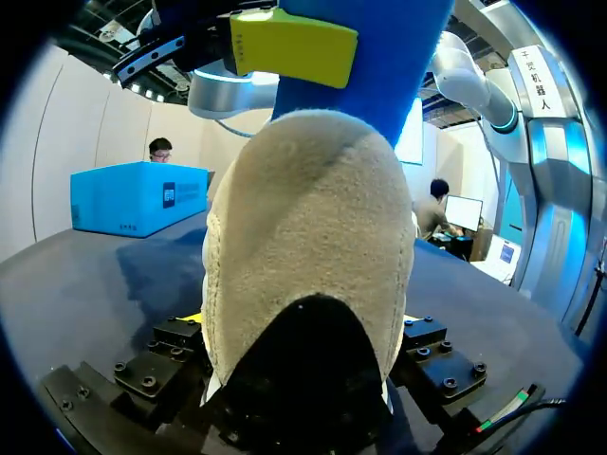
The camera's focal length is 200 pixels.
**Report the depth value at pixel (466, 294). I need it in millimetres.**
193 millimetres

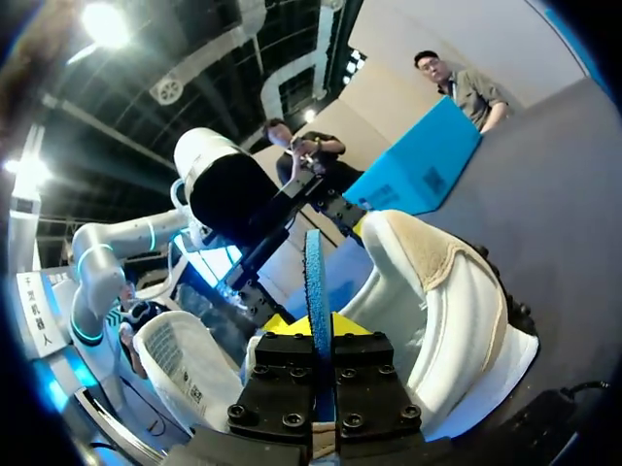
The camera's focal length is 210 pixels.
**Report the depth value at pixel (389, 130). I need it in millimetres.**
2176 millimetres

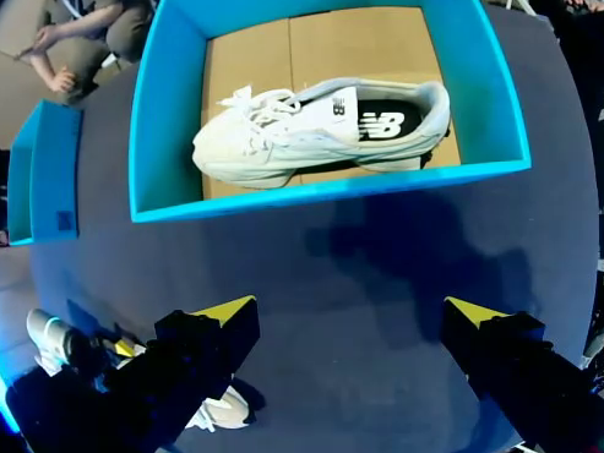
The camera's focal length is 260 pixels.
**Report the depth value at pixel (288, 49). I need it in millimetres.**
311 millimetres

